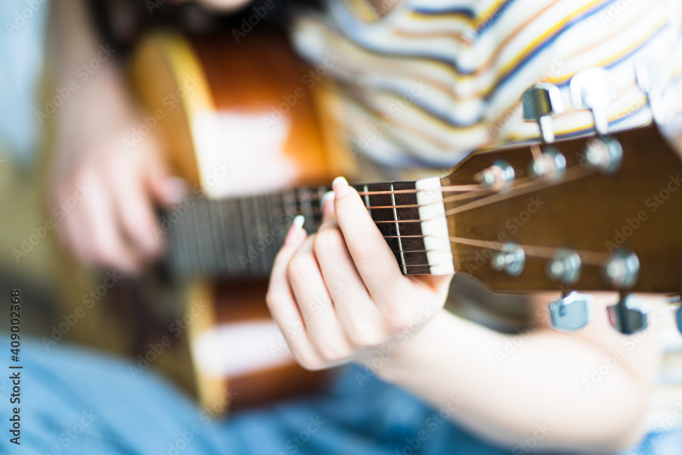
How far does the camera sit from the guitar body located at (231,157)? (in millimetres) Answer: 640
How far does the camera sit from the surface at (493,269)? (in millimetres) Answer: 391
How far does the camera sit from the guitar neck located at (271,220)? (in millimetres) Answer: 543
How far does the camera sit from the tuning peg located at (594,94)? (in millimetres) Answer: 351
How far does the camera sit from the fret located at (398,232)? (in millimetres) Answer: 407
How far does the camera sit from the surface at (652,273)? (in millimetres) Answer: 345
